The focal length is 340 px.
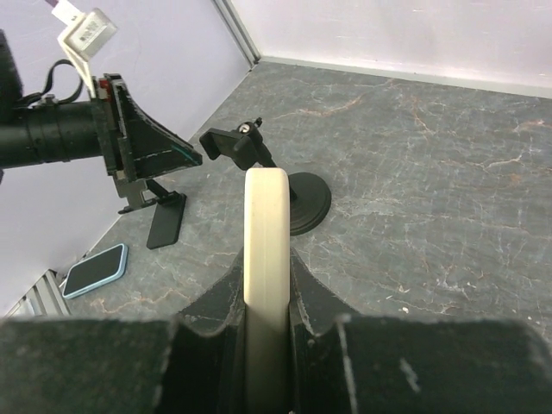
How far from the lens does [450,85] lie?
53.5 cm

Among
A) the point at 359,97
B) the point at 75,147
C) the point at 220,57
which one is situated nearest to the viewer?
the point at 75,147

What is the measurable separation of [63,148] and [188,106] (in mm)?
559

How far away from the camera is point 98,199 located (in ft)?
2.565

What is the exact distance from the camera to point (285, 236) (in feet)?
0.298

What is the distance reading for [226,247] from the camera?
22.12 inches

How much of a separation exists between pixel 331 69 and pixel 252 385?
2.319 ft

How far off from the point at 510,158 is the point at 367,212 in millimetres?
191

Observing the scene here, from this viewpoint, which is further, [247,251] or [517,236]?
[517,236]

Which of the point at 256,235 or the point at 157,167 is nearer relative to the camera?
the point at 256,235

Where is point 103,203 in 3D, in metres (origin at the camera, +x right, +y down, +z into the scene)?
(-0.403, -0.009, 0.794)

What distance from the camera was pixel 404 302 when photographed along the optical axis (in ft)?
1.291

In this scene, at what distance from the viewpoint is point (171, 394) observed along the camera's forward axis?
0.124 feet

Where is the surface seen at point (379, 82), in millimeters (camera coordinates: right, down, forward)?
(192, -229, 612)

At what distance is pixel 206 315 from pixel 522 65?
585 mm

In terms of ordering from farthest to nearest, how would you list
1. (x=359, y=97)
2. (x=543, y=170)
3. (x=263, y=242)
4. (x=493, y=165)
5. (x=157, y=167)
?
(x=359, y=97) > (x=493, y=165) > (x=543, y=170) > (x=157, y=167) > (x=263, y=242)

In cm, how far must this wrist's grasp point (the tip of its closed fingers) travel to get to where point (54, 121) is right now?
28.1

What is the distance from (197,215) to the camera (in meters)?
0.639

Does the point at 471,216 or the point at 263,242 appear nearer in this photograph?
the point at 263,242

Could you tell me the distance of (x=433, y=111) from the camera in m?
0.524

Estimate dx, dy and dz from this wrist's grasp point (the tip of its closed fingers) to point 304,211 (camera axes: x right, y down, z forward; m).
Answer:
(0.048, -0.015, 0.361)

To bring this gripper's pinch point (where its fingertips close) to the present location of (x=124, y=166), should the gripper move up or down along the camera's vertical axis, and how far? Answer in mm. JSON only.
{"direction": "up", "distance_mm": 62}

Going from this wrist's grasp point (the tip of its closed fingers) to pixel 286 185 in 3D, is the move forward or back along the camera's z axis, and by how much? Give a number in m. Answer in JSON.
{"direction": "back", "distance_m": 0.054}

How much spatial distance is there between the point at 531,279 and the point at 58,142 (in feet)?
1.625

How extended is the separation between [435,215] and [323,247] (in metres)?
0.154

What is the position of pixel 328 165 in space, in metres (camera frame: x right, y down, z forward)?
(0.089, -0.071, 0.560)

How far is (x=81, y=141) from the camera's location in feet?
1.061
